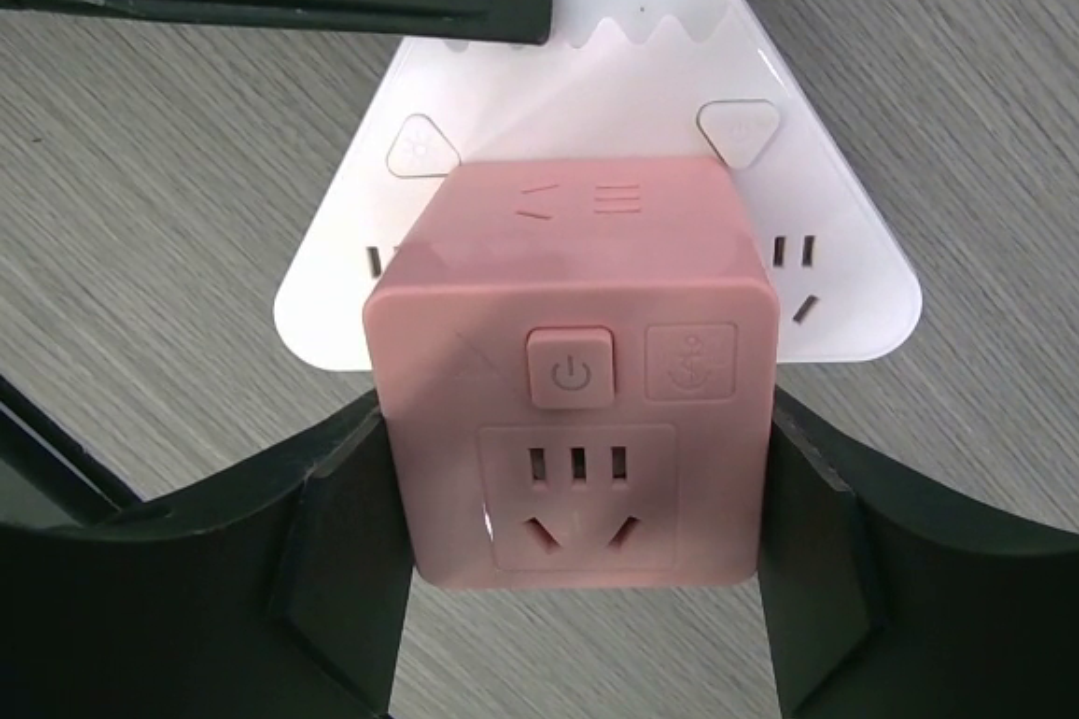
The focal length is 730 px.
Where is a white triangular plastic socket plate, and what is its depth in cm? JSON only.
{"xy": [658, 38], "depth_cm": 14.4}
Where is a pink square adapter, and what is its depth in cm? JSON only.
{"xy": [574, 314], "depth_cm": 10.2}
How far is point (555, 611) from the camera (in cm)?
22.5
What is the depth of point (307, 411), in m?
0.21
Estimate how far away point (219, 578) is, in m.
0.06
